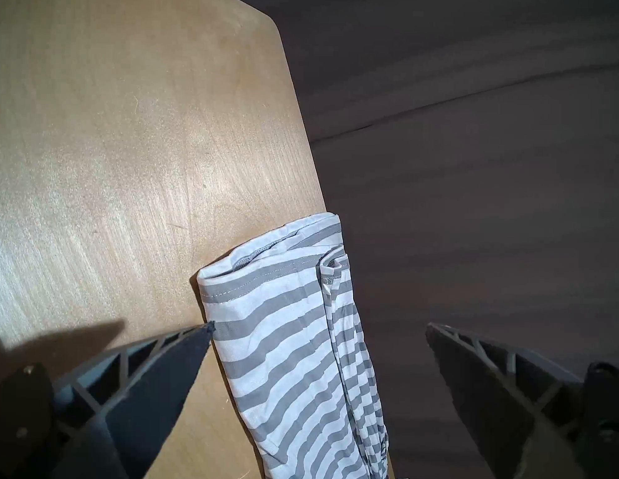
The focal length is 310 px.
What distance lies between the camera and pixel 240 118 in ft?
0.937

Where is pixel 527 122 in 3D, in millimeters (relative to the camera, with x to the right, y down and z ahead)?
(555, -303, 692)

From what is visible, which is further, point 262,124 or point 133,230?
point 262,124

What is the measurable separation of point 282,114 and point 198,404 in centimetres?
30.8

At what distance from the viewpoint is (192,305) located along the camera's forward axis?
211mm

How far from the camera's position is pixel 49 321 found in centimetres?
13.3

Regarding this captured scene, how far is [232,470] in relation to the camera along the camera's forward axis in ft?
0.687

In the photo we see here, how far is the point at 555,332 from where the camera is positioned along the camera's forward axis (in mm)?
768

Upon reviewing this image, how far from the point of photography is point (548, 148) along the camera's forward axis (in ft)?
2.245

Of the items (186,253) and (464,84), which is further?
(464,84)

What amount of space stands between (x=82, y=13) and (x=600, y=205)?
102.4 cm

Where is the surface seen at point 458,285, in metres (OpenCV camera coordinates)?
(0.448, 0.138, 0.870)

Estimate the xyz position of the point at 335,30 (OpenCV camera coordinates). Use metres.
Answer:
(0.072, -0.607, 0.829)

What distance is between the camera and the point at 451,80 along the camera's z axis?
29.19 inches

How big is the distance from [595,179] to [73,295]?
3.296 feet

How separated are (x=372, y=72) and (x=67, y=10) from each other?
817 mm

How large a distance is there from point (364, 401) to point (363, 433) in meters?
0.043

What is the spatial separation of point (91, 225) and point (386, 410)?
122.9 cm

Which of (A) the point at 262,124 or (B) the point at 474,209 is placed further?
(B) the point at 474,209

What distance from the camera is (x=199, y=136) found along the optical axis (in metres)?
0.239

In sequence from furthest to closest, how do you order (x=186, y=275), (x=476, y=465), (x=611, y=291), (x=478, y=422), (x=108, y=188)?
1. (x=476, y=465)
2. (x=611, y=291)
3. (x=186, y=275)
4. (x=108, y=188)
5. (x=478, y=422)

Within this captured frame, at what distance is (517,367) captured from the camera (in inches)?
2.75

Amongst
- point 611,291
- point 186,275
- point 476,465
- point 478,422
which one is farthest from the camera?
point 476,465
